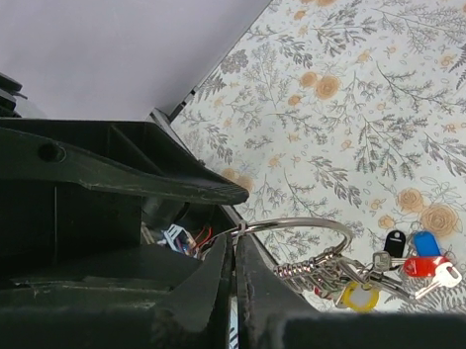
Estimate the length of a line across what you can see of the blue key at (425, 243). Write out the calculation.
Real span ≈ 2.7 cm
Edge pixels: (422, 232), (429, 255)
Span in the image = √((429 − 422)² + (255 − 232)²) = 24 px
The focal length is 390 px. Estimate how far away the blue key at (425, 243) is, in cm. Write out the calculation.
Distance from the camera = focal length × real span / span in the image = 390 × 2.7 / 24 = 43.9 cm
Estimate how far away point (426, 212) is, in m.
0.449
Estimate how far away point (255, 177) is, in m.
0.613
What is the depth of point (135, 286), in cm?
15.7
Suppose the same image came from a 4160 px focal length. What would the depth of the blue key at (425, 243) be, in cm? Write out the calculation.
Distance from the camera = focal length × real span / span in the image = 4160 × 2.7 / 24 = 468.0 cm
